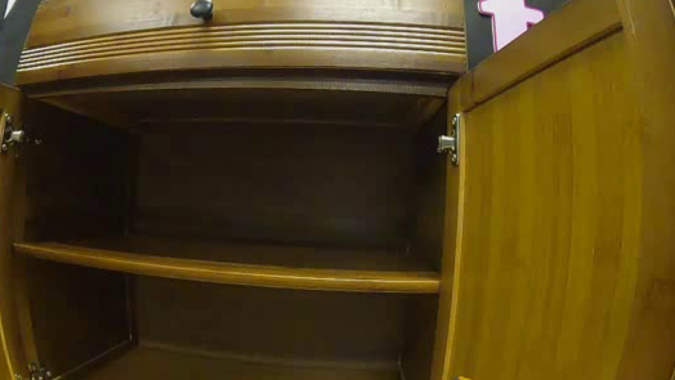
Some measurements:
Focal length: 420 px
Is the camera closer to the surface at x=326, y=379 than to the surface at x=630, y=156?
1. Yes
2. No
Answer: 2.
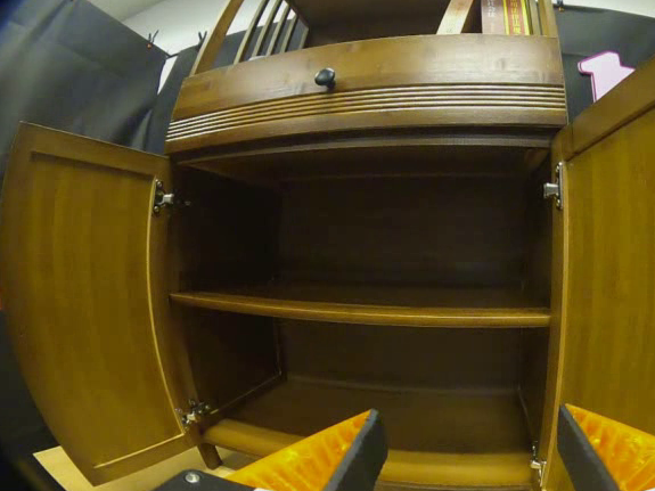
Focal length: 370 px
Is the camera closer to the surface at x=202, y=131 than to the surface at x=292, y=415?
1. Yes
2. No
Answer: 1.
